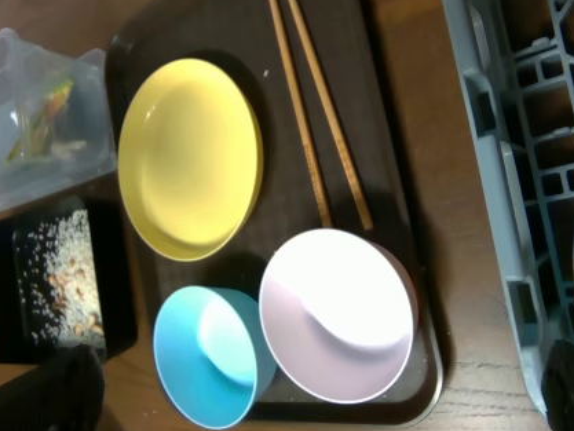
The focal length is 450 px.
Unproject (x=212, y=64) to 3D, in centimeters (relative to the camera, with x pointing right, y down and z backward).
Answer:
(-6.8, -14.0, -41.7)

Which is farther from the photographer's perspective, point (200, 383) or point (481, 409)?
point (200, 383)

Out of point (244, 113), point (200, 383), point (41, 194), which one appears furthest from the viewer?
point (41, 194)

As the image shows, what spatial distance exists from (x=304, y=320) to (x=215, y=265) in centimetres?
11.3

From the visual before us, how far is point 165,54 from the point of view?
453mm

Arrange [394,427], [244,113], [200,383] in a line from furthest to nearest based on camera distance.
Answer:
[200,383]
[244,113]
[394,427]

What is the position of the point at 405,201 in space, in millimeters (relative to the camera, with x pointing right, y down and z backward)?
(85, -10, -315)

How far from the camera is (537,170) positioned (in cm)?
25.5

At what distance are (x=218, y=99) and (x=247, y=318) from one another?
197 millimetres

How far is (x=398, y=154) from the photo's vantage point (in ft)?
1.048

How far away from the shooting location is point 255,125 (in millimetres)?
366

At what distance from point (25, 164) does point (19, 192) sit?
161mm

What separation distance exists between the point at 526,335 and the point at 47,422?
0.604 ft

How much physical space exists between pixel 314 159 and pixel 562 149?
0.174 m

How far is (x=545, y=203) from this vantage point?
0.254 meters

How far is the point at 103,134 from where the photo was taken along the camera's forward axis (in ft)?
1.661

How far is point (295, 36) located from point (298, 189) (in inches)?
4.88

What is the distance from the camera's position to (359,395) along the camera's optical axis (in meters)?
0.296

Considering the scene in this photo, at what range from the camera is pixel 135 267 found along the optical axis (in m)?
0.496

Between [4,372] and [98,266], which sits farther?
[4,372]

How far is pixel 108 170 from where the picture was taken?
0.511 m

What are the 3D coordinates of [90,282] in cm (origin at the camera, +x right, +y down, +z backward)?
(-23.4, 8.1, -54.5)

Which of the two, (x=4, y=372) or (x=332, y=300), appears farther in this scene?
(x=4, y=372)
